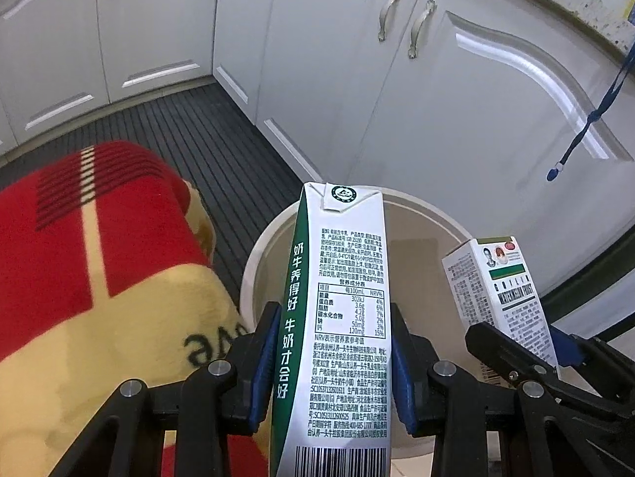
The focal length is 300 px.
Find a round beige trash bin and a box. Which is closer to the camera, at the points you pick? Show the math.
Round beige trash bin: at (421, 234), depth: about 34.8 cm
Box: at (331, 392), depth: about 8.2 cm
Depths: 8.2 < 34.8
Answer: box
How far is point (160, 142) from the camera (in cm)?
90.2
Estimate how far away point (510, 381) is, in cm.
11.3
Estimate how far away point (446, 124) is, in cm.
42.2
